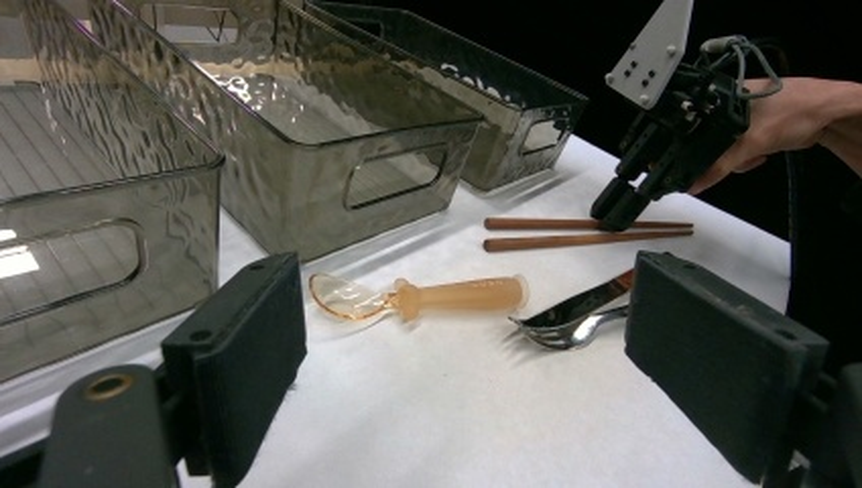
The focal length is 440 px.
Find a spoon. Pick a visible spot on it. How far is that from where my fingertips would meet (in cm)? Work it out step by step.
Where the fingertips would meet: at (468, 273), depth ≈ 11.4 cm
Spoon: at (350, 301), depth ≈ 23.7 cm
Forward = object depth - fingertip depth = 23.7 - 11.4 = 12.3 cm
Right of the fingertips ≈ -5.3 cm
Down from the fingertips ≈ 2.3 cm
Distance = √(forward² + right² + down²) = √(12.3² + (-5.3)² + 2.3²) = 13.6 cm
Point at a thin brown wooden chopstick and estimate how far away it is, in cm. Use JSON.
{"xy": [551, 240], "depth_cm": 34.1}
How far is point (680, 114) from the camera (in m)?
0.328
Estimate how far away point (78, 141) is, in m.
0.277
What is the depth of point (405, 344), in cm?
22.5
